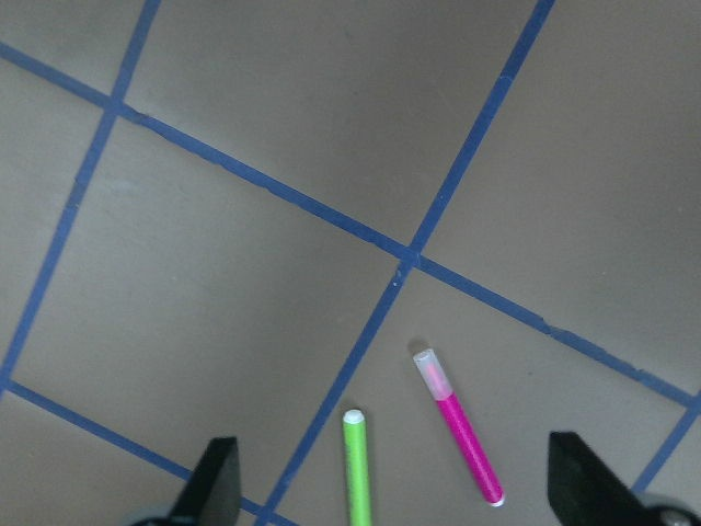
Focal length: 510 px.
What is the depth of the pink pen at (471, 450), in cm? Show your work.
Actual size ≈ 13.6 cm
Edge pixels: (421, 351), (500, 505)
Size in the image = √((500 − 421)² + (505 − 351)²) = 173 px
Depth = focal length × actual size / size in the image = 510 × 13.6 / 173 = 40.1 cm
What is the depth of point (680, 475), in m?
0.381
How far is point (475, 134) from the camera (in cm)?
34.7
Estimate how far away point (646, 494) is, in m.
0.385
